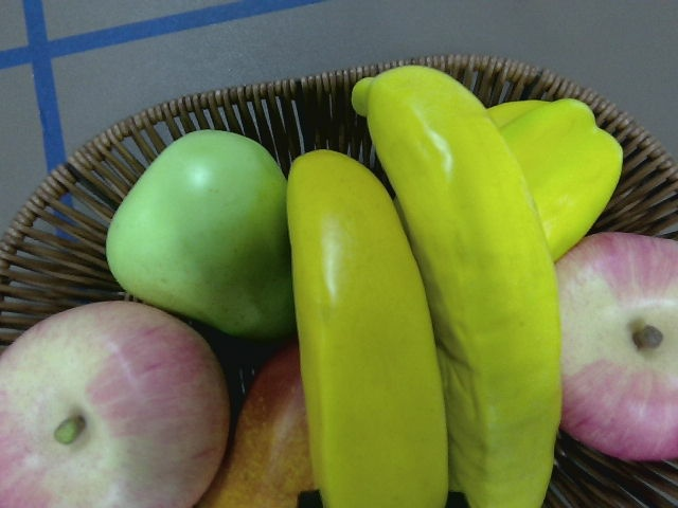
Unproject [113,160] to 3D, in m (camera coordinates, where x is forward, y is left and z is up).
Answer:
(0.208, 0.096, 0.039)

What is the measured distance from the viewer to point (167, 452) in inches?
5.78

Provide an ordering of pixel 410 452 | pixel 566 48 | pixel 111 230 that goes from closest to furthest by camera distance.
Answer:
pixel 410 452 → pixel 111 230 → pixel 566 48

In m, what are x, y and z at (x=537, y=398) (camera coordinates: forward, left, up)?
(0.127, -0.052, -0.038)

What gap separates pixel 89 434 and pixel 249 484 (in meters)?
0.050

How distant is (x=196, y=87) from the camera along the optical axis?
0.255 metres

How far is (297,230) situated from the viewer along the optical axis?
0.129 metres

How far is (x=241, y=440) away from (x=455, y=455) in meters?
0.069

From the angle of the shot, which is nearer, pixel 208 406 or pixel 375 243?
pixel 375 243

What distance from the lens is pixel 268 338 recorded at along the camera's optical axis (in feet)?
0.601

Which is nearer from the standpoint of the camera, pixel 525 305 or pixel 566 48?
pixel 525 305

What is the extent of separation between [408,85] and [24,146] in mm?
208

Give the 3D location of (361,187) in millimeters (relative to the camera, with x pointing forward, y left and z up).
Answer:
(134, -6, 18)

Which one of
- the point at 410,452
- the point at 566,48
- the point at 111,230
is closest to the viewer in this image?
the point at 410,452

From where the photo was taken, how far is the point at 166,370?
0.505ft

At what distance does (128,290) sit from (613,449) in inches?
6.82

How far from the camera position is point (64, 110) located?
251mm

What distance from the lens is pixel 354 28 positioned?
262mm

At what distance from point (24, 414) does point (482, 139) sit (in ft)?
0.510

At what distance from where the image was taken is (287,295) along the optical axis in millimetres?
177

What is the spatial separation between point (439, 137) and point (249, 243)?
0.238 ft

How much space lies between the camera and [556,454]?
0.200m

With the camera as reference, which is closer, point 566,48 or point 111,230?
point 111,230
